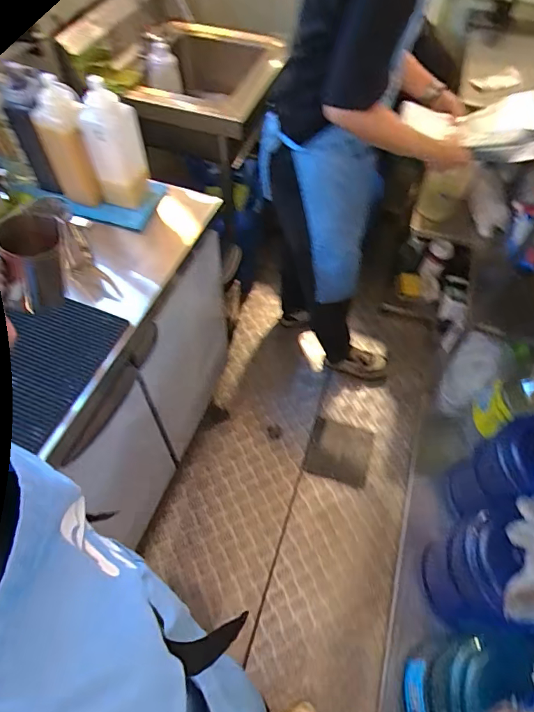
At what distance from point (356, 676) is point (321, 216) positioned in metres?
1.231

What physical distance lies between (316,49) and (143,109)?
0.450 metres

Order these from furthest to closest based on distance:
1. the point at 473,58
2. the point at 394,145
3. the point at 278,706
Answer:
the point at 473,58 → the point at 278,706 → the point at 394,145

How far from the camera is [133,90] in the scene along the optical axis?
108.1cm

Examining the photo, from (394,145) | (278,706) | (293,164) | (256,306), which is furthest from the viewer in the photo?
(256,306)

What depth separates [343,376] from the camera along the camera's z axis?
1650 mm

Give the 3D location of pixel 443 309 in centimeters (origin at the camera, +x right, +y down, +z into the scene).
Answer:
(67.9, -17.8, 169.1)

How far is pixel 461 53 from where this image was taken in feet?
4.269

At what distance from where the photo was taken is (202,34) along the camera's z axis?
1209 mm

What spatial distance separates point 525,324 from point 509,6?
0.927 metres

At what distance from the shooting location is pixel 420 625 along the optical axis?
1190 mm

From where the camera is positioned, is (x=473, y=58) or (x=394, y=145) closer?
(x=394, y=145)

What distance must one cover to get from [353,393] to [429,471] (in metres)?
0.370

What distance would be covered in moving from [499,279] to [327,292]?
624mm

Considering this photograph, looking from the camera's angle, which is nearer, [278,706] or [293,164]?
[293,164]

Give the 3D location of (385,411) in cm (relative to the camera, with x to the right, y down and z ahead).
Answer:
(42.7, 19.9, 158.0)

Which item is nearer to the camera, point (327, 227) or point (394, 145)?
point (394, 145)

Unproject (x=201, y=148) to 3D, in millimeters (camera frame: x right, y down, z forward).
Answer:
(-180, -570, 1205)

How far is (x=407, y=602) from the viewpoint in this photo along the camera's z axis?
4.117ft

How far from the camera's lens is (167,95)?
1.092 m

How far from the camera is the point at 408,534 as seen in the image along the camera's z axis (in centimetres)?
143.0

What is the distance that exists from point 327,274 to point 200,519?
83.3cm

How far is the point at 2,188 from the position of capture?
2.861ft
